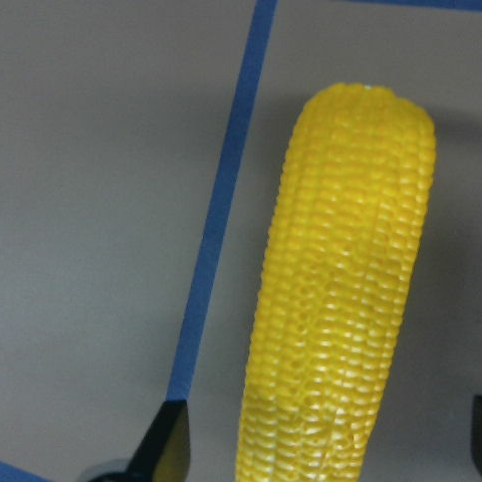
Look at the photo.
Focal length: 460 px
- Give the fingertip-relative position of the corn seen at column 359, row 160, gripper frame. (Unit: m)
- Right by 0.010 meters, up by 0.085 meters and back by 0.007 meters.
